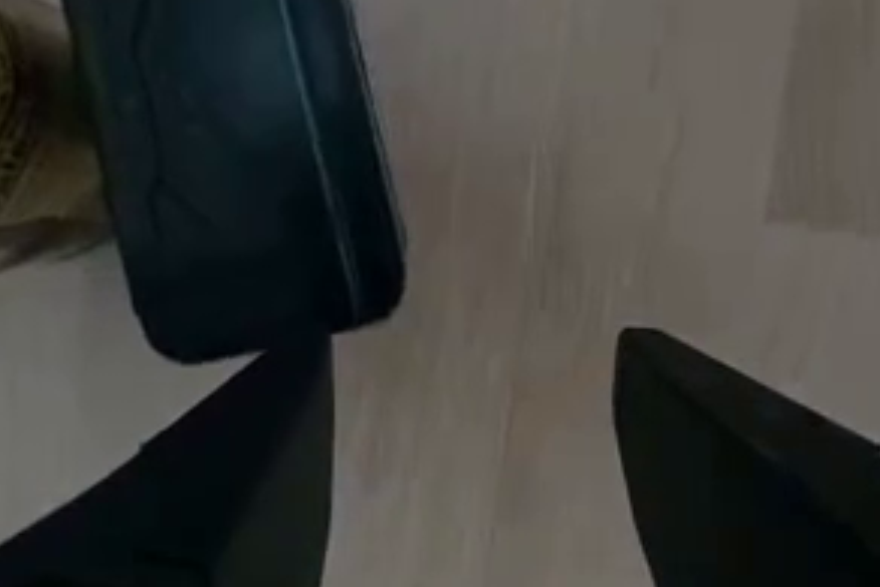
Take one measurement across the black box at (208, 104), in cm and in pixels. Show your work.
Actual span ≈ 3.1 cm
Endpoints: (101, 129), (362, 69)
Apparent span = sqrt((362 - 101)^2 + (129 - 69)^2) = 268 px
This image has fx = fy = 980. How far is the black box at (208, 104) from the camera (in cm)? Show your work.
Distance from the camera = focal length * actual span / apparent span = 980 * 3.1 / 268 = 11.3 cm
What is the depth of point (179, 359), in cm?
11.3
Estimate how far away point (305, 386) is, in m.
0.09
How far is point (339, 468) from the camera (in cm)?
20.1
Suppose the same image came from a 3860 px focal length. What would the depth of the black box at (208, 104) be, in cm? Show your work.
Distance from the camera = focal length * actual span / apparent span = 3860 * 3.1 / 268 = 44.6 cm
